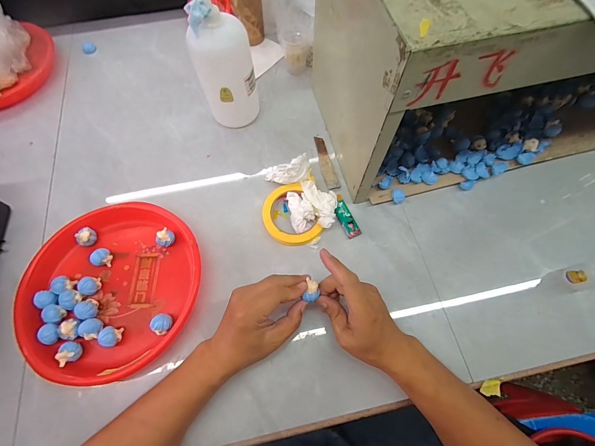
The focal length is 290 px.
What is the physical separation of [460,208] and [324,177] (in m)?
0.236

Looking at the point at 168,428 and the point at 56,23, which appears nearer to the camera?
the point at 168,428

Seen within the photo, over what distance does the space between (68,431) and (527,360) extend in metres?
0.613

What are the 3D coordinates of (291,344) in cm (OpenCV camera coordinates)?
(-0.8, 17.2, 41.1)

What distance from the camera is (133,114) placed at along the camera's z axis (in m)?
0.578

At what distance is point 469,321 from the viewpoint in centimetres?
42.0

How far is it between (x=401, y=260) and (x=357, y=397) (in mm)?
207

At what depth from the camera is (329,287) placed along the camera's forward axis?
1.204 feet

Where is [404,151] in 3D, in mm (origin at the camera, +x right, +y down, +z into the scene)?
(187, -124, 505)

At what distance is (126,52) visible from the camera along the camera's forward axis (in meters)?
0.654

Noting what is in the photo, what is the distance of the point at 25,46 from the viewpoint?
616mm

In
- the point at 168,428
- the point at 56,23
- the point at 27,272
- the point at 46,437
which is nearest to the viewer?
the point at 168,428

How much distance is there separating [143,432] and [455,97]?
1.615 feet

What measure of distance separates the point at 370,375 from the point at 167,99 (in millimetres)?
625

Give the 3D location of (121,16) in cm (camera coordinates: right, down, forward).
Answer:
(-41.7, -48.9, 68.5)

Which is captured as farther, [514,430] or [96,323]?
[96,323]

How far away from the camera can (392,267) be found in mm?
457

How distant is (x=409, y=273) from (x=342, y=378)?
0.183m

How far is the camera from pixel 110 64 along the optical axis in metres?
0.640

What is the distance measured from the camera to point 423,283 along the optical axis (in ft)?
1.452

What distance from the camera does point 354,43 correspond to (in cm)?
35.3

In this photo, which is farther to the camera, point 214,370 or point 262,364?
point 262,364

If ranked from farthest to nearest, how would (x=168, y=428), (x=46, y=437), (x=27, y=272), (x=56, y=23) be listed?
(x=56, y=23)
(x=27, y=272)
(x=46, y=437)
(x=168, y=428)
